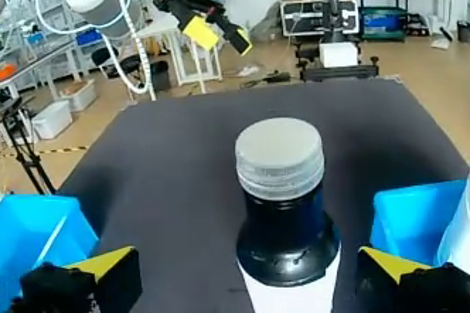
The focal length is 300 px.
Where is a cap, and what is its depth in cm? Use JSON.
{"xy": [279, 150], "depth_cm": 12.9}
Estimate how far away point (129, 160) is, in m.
0.499
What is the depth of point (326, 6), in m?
2.249
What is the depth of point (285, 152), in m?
0.128
